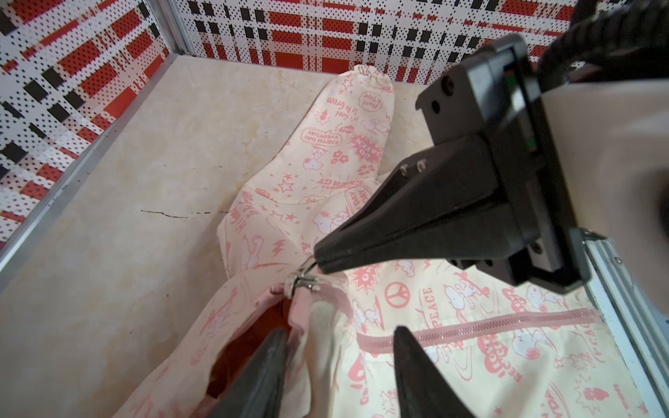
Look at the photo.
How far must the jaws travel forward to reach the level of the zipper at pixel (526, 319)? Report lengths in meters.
Approximately 0.133 meters.
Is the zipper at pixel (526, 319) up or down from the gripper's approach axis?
Down.
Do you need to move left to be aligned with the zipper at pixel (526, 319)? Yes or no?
No.
